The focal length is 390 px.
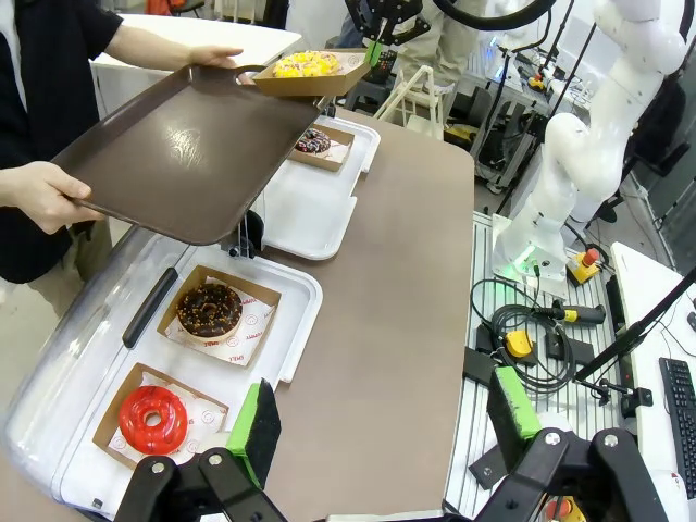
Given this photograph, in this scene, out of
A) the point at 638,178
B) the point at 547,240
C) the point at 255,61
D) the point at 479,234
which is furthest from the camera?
the point at 638,178

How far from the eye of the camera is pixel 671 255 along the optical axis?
2.355 m

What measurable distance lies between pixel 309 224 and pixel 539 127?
2.028m

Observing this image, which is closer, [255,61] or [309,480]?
[309,480]

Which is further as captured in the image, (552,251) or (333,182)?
(552,251)

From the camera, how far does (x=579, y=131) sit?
0.714 metres

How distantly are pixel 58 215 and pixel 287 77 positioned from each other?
34.1 centimetres

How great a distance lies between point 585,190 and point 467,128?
1974 mm

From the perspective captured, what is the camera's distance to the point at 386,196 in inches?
32.18

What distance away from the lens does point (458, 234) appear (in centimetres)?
79.1

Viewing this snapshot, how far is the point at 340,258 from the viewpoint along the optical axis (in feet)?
2.259

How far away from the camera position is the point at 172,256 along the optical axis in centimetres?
61.0

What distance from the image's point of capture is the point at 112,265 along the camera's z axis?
55.2 centimetres

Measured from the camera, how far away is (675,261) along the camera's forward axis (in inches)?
89.91

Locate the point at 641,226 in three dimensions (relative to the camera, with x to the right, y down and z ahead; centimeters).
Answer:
(240.6, -32.0, 258.9)

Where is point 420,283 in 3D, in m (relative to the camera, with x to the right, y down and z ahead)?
(0.129, 0.031, 0.689)

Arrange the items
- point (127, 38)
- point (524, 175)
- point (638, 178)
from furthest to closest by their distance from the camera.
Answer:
1. point (638, 178)
2. point (524, 175)
3. point (127, 38)

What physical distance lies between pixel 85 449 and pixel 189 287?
28.3 cm

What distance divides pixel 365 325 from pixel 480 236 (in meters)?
0.566

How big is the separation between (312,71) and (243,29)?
47.67 inches

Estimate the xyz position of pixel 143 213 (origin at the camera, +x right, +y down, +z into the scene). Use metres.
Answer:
(-0.218, -0.056, 0.381)

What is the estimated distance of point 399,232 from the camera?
76.0 cm

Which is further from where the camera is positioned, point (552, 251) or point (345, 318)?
point (552, 251)
